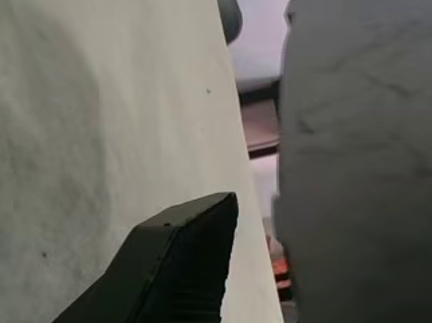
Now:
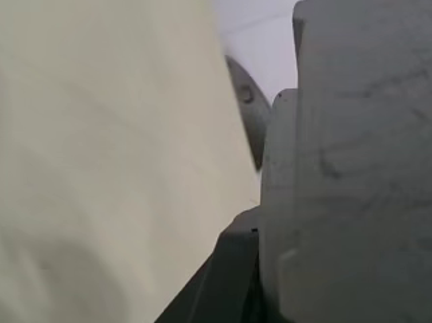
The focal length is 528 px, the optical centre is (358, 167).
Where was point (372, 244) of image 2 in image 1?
moved
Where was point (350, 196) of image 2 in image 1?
moved
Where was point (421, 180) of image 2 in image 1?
moved
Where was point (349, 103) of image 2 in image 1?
moved
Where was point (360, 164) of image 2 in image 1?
moved
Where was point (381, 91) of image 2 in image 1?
moved
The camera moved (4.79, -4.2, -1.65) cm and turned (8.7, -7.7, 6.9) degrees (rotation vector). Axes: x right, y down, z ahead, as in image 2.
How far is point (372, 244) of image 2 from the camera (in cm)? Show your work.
Same point in image 1: it moved, so can't triangulate
Estimated depth ~ 6.1 cm
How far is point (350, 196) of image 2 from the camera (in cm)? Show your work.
Same point in image 1: it moved, so can't triangulate
Estimated depth ~ 6.3 cm
